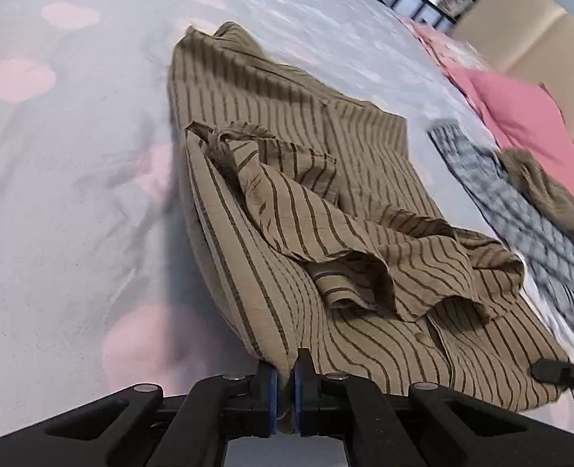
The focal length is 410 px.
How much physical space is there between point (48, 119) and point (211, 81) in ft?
0.558

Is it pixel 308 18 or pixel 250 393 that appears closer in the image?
pixel 250 393

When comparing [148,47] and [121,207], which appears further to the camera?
[148,47]

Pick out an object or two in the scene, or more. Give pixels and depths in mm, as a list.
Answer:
- striped shirt (341, 247): 257 mm
- bedspread (13, 236): 212 mm

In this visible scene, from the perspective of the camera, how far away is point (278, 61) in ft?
1.805

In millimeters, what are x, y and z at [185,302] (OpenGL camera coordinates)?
(-64, -43, -251)

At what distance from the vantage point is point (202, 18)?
527 mm

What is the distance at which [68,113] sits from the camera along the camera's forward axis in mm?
293

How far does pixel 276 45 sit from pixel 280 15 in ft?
0.576

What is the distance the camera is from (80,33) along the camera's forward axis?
14.46 inches

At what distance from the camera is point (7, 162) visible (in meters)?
0.237

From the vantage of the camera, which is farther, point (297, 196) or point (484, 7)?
point (484, 7)

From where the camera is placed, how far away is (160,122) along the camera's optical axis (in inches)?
13.42

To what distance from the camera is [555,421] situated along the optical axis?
39.3cm

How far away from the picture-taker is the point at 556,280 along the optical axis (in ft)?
1.749

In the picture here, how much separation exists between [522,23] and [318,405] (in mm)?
1837

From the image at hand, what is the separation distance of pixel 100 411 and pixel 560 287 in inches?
25.37

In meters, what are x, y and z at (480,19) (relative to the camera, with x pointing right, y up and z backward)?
(0.887, 1.006, -1.549)
